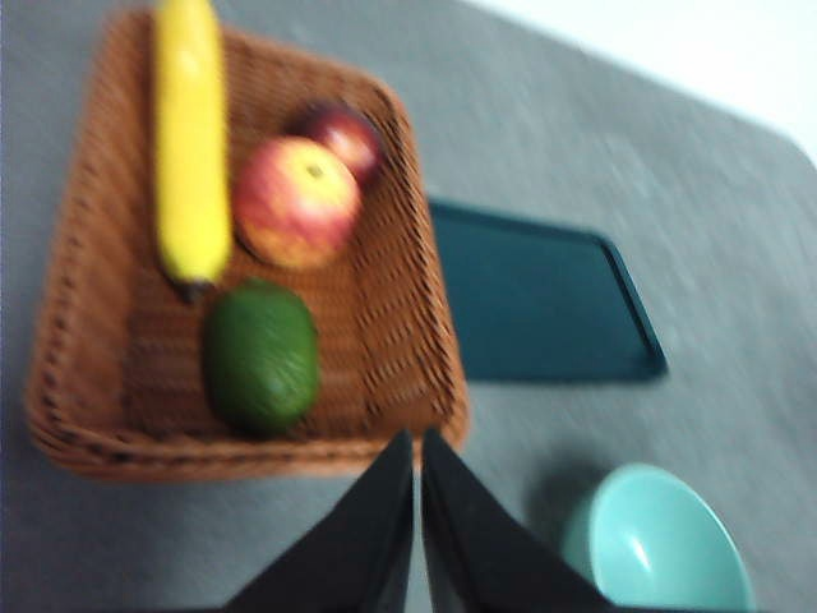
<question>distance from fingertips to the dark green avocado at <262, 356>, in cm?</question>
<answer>~16.3 centimeters</answer>
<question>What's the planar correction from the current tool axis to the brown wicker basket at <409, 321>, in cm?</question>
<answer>0.6 centimeters left, 5.7 centimeters down</answer>
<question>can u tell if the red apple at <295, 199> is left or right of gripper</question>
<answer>left</answer>
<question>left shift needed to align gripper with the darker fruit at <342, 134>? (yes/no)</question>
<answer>yes</answer>
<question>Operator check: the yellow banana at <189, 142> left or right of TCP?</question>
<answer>left</answer>
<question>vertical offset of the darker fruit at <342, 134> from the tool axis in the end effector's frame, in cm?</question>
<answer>4.5 centimeters up</answer>
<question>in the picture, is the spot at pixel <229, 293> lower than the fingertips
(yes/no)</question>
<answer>no</answer>
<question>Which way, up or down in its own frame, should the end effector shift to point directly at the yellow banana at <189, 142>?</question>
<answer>up</answer>
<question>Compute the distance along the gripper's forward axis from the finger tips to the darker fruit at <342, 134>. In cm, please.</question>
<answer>~26.7 centimeters</answer>
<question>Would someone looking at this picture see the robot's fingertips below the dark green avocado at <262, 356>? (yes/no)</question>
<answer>yes</answer>
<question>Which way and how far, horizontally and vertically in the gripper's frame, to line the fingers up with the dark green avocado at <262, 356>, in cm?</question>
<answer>7.3 centimeters left, 4.5 centimeters down</answer>
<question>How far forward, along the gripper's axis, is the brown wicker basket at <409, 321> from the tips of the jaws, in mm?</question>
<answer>~215 millimeters</answer>
